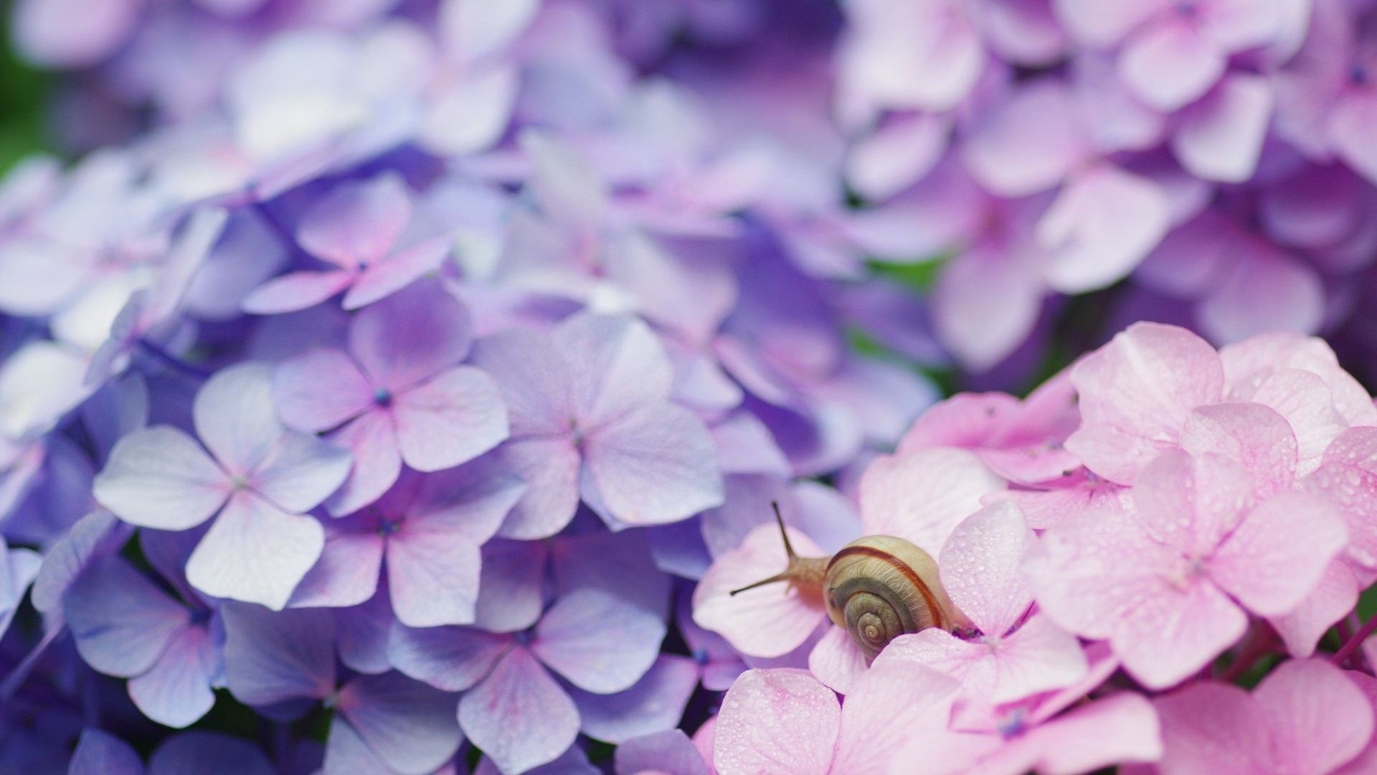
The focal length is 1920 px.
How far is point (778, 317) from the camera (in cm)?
30.9
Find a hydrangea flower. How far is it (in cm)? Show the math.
Pixel: (229, 487)
Endpoints: (146, 429), (320, 553)
Span in pixels = √((320 - 146)² + (553 - 429)²) = 214 px
Real span ≈ 2.6 cm
Distance = focal length · real span / span in pixels = 1920 · 2.6 / 214 = 23.3 cm
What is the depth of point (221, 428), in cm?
24.1
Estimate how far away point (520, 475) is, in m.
0.235
